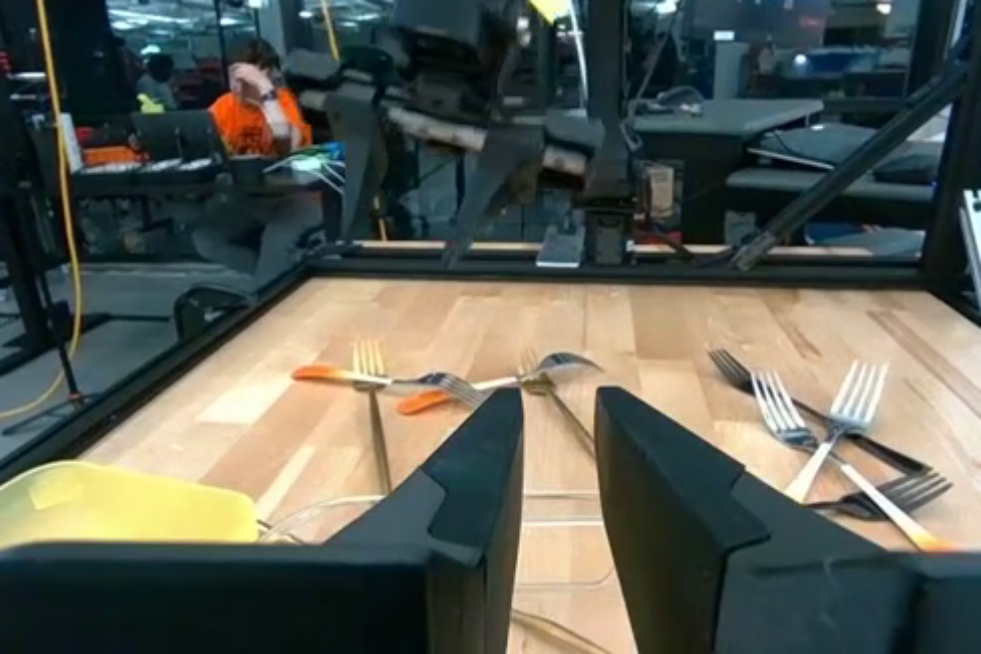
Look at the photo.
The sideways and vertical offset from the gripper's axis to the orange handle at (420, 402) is 6.8 cm left and 18.5 cm down.
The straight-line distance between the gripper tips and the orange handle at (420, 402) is 39.3 cm.
